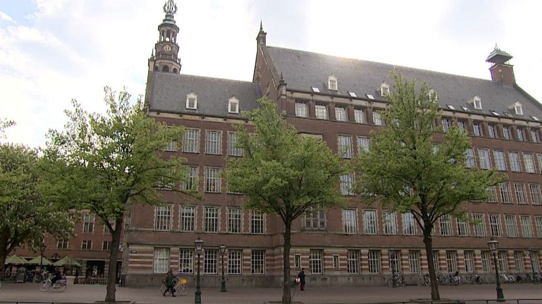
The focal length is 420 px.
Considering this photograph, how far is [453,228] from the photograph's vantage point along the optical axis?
44630mm

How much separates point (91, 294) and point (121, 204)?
9.23 meters

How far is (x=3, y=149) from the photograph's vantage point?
39516mm

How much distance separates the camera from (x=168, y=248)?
37.5 meters

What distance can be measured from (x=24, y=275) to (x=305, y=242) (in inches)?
1059

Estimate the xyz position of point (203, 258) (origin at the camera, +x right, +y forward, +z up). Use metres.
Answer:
(-6.10, 37.80, -9.63)

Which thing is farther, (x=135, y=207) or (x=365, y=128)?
(x=365, y=128)

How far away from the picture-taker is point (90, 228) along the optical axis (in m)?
67.6

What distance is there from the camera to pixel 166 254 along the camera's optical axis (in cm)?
3745

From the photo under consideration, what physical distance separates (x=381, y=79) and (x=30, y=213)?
40.6 metres

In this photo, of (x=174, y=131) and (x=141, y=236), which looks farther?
(x=141, y=236)

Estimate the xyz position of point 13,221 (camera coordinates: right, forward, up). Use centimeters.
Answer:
(-2318, 3698, -627)

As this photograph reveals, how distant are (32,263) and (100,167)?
33.6m

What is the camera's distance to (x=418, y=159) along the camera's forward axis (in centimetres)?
2396

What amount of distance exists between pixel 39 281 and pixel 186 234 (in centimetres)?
1611

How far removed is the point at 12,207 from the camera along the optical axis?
37575 mm

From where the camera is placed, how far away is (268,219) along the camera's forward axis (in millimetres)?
40713

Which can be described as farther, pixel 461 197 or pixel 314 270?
pixel 314 270

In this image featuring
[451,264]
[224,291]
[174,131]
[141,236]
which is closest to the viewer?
[174,131]

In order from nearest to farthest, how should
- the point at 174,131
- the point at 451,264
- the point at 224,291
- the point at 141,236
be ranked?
the point at 174,131 < the point at 224,291 < the point at 141,236 < the point at 451,264

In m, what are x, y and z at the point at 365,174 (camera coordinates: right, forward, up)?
(5.82, 26.22, -1.38)

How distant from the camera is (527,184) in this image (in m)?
50.2

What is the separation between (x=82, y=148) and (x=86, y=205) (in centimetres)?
307
